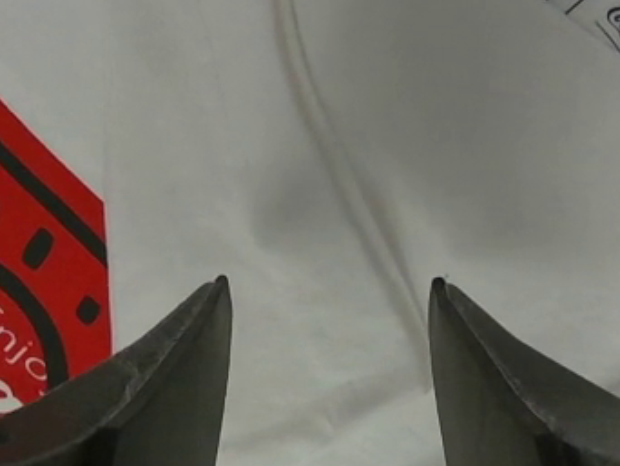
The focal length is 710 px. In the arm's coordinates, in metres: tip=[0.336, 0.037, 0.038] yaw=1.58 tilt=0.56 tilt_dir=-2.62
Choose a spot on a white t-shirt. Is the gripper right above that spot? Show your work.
White t-shirt: at (310, 98)
Where the gripper would land: (361, 247)
Offset right in the picture ≈ -0.012 m
Offset up in the picture ≈ 0.036 m
Picture right, in the arm's axes = (cos(yaw), sin(yaw)) = (cos(1.58), sin(1.58)) = (-0.009, 1.000)
Picture up, in the arm's axes = (-sin(yaw), cos(yaw)) = (-1.000, -0.009)
Move = offset right * picture right + offset up * picture up = -0.012 * (-0.009, 1.000) + 0.036 * (-1.000, -0.009) = (-0.036, -0.012) m
Goal = tip + move = (0.336, 0.037) + (-0.036, -0.012) = (0.300, 0.025) m
Distance to move = sqrt((-0.036)^2 + (-0.012)^2) = 0.038 m
Lined up (within 0.02 m)? 0.038 >= 0.02, so no
